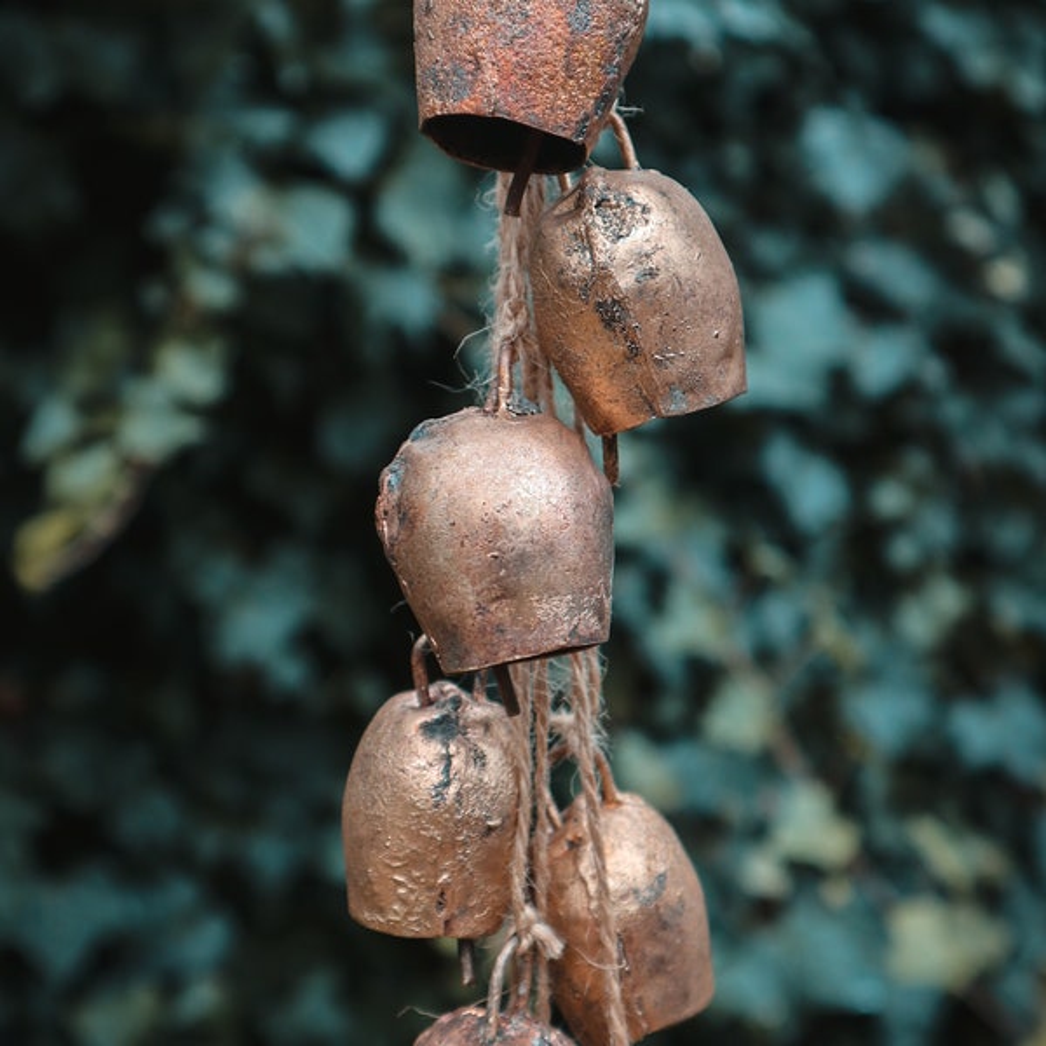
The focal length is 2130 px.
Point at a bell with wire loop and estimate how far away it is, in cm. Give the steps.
Location: (429, 815)
Edges: (422, 937), (426, 640)
Size in pixels = √((426 − 422)² + (937 − 640)²) = 297 px
Real size ≈ 8.0 cm
Depth = focal length × real size / size in pixels = 2130 × 8.0 / 297 = 57.4 cm
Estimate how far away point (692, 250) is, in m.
0.552
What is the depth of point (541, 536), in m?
0.533
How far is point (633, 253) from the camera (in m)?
0.542
